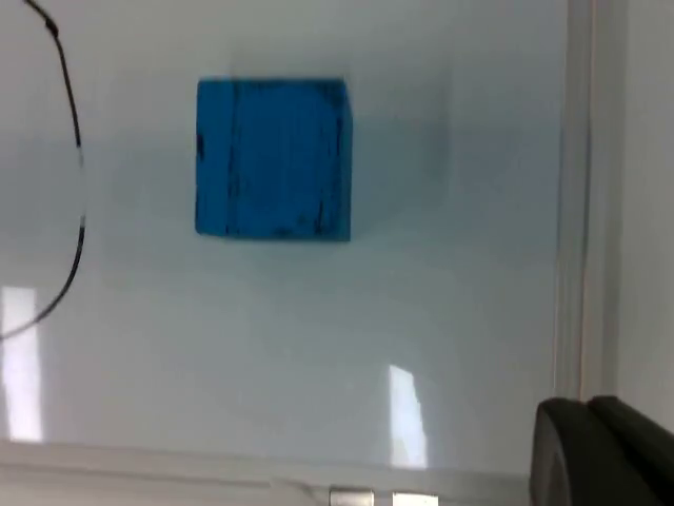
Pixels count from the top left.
Operator: Along the viewing direction, how far away is point (382,171)? Measure in cm. No need to be exact.
Robot: 25 centimeters
Operator: Camera distance of point (447,190)? Measure in cm. No need to be exact.
Robot: 25 centimeters
Operator: is point (363,171) closer than 10 centimeters to the camera
Answer yes or no.
Robot: no
Operator: Estimate depth: point (531,22). Measure in cm. No need to be exact.
Robot: 25 centimeters
Operator: What's the range from the camera to point (390,123)? Measure in cm. No need to be exact.
Robot: 25 centimeters
Operator: Report the depth value at point (634,197). Measure in cm. No need to be exact.
Robot: 25 centimeters
